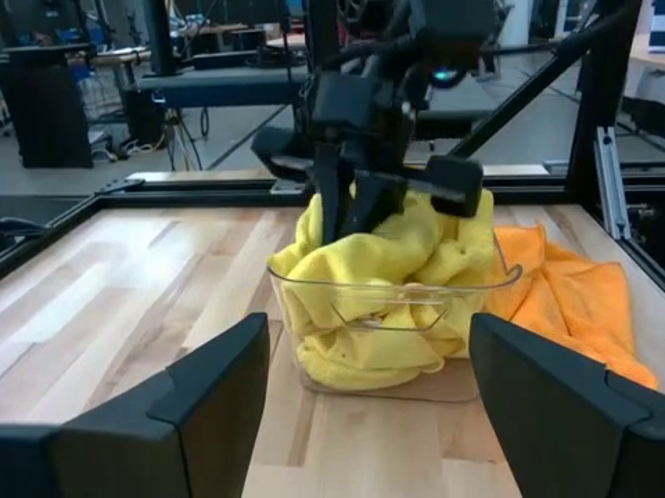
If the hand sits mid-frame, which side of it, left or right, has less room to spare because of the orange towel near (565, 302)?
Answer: Right.
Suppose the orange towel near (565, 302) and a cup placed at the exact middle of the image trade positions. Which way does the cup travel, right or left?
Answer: Right.
